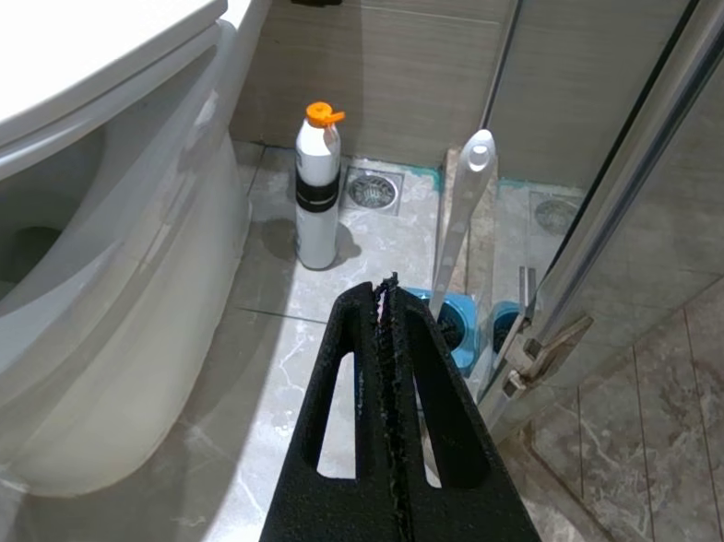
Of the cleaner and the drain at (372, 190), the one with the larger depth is the drain.
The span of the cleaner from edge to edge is 6 cm.
